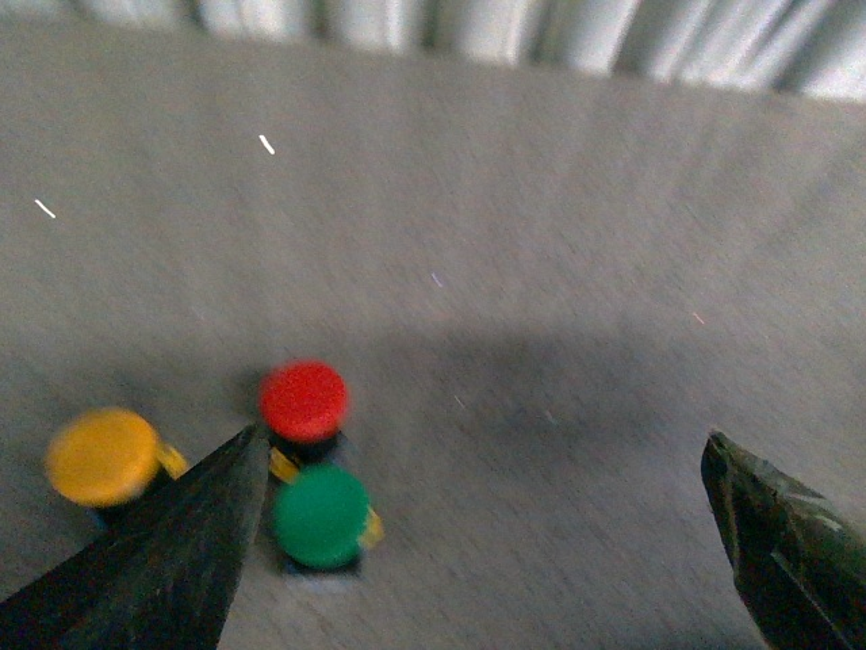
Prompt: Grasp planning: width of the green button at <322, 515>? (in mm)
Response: 40 mm.

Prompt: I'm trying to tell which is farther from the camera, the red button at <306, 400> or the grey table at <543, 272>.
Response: The grey table.

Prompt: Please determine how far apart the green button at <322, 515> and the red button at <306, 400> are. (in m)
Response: 0.052 m.

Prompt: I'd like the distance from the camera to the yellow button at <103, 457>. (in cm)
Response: 20.6 cm.

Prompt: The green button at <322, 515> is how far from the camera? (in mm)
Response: 219 mm.

